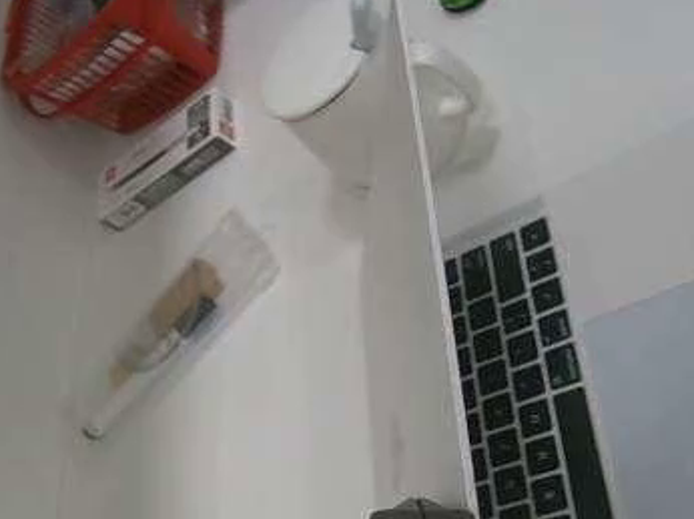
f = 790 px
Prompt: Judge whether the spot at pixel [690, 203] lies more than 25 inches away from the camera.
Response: No.

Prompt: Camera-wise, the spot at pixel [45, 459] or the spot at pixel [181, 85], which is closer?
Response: spot at pixel [45, 459]

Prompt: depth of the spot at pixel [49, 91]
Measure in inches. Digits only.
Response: 27.3

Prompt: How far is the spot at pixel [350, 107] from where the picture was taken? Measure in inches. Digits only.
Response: 17.6

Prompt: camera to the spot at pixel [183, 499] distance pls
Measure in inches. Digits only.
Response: 20.5

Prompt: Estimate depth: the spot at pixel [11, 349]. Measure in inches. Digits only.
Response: 24.6

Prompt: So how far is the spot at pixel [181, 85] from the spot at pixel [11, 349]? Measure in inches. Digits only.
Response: 10.7

